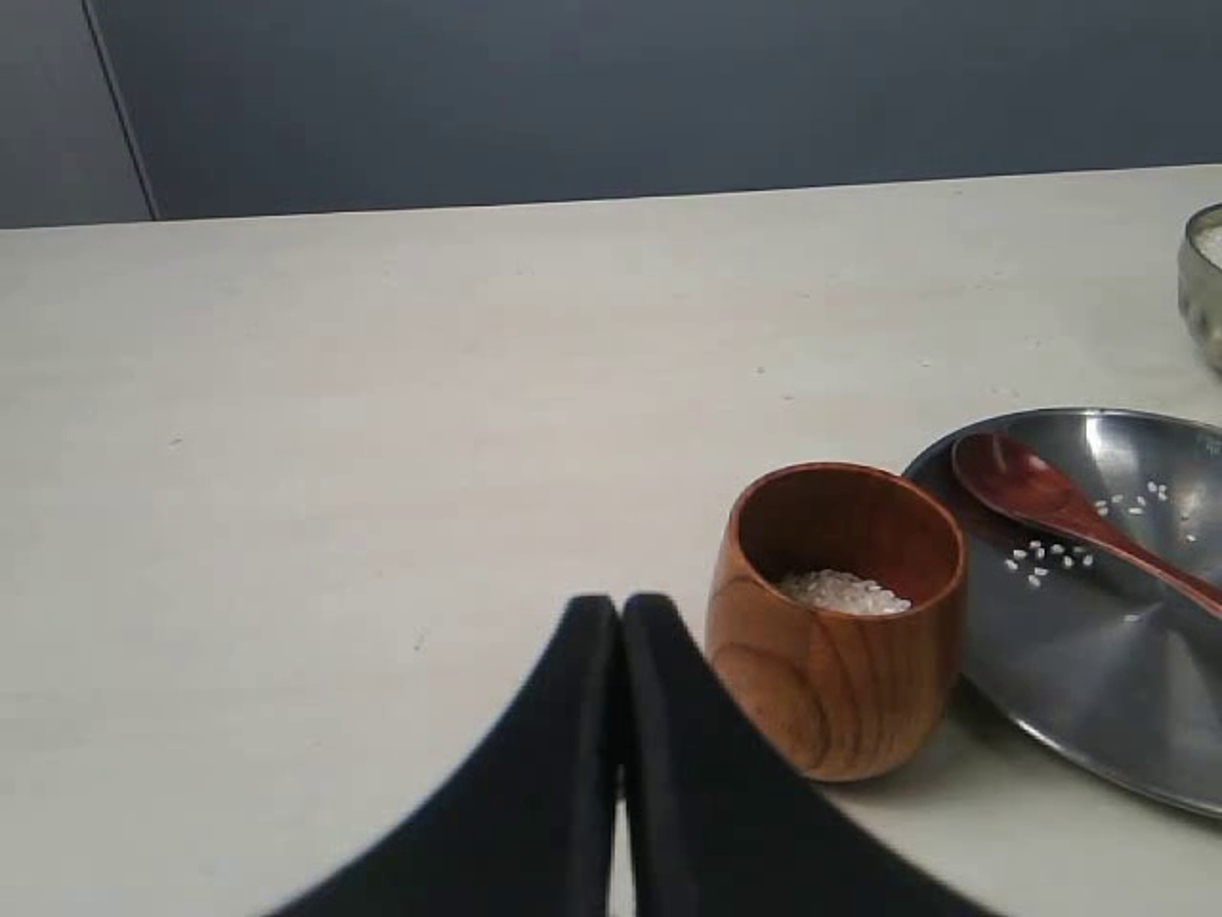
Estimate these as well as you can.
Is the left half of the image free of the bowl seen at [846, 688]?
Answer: Yes
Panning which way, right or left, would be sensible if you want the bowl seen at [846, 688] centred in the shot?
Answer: Right
